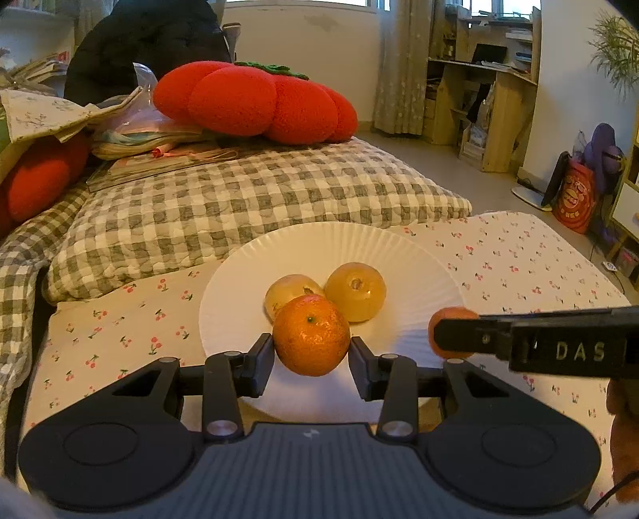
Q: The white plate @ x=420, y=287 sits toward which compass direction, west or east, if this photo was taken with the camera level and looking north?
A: east
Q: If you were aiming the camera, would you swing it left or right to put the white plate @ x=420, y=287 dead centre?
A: right
